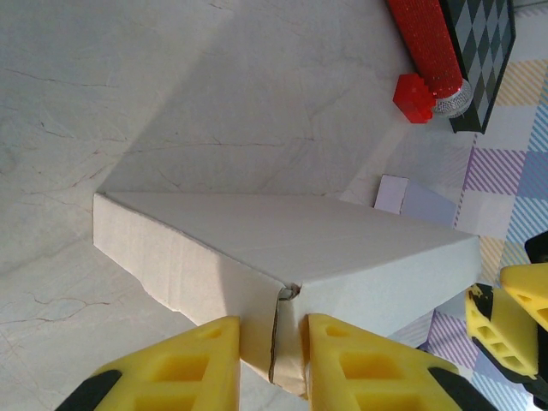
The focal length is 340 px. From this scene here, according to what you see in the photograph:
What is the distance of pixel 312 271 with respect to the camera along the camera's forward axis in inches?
3.87

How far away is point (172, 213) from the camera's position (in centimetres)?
14.5

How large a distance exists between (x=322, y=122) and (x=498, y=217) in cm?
55.5

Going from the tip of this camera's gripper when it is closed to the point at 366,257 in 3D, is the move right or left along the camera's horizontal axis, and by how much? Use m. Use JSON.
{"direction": "right", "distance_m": 0.035}

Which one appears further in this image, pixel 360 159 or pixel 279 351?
pixel 360 159

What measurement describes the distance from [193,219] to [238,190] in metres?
0.10

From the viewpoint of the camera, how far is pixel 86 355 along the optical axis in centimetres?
18.0

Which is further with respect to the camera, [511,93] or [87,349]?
[511,93]

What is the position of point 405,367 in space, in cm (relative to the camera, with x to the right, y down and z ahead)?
(2.6, 3.1, 6.3)

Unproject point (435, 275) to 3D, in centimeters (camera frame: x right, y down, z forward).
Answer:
(8.0, 3.3, 16.1)

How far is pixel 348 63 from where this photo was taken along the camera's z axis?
0.985 ft

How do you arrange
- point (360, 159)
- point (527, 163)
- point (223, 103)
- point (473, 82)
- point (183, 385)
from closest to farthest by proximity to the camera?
point (183, 385) → point (223, 103) → point (360, 159) → point (473, 82) → point (527, 163)

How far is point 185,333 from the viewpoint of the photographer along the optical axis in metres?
0.08

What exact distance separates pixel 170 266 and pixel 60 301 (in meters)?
0.08

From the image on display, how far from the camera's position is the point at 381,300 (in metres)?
0.12

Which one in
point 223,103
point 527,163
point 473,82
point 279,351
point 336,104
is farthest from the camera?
point 527,163

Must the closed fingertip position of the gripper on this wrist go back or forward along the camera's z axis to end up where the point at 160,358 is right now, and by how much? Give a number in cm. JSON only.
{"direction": "back", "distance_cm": 2.4}

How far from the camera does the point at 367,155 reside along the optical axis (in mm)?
355

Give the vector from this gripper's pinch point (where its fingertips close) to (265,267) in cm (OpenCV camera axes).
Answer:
(-0.2, -1.8, 0.3)

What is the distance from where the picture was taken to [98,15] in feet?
0.51

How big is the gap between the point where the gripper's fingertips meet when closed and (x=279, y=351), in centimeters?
0.6

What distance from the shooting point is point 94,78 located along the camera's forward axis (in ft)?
0.52

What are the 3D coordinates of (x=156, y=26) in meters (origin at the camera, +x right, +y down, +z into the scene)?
(-0.059, -0.094, 0.174)

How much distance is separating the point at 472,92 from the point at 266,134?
0.32 m

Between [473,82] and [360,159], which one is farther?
[473,82]

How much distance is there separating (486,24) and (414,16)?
0.19m

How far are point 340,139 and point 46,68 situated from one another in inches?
9.19
